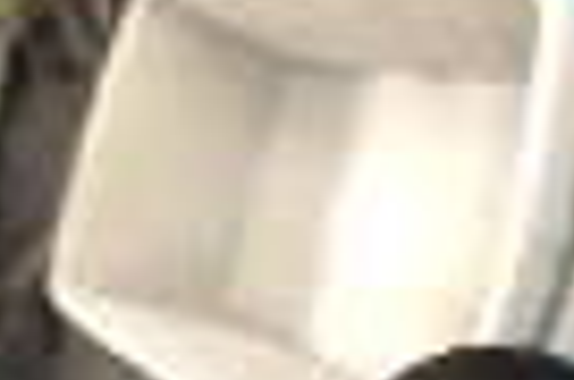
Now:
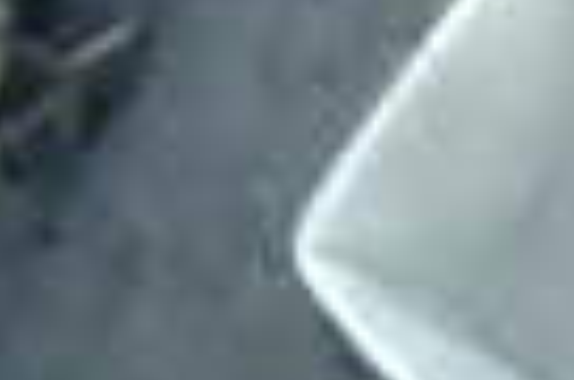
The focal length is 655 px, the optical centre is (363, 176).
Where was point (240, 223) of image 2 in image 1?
hidden
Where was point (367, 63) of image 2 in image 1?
hidden
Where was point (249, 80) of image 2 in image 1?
hidden
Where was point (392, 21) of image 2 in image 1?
hidden
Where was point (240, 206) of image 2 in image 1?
hidden
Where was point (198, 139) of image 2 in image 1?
hidden
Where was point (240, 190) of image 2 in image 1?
hidden
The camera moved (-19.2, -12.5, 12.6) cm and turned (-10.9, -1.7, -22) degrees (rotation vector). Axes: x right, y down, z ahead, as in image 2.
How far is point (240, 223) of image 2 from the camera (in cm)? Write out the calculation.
Same point in image 1: hidden, so can't triangulate
Estimated depth ~ 162.9 cm
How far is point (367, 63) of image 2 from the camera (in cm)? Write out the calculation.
Same point in image 1: hidden, so can't triangulate
Estimated depth ~ 157.3 cm
